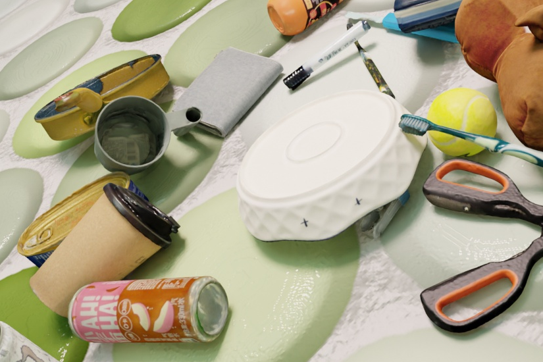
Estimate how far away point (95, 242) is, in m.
0.589
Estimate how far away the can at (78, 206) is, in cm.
70.8
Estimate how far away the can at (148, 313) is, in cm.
56.0
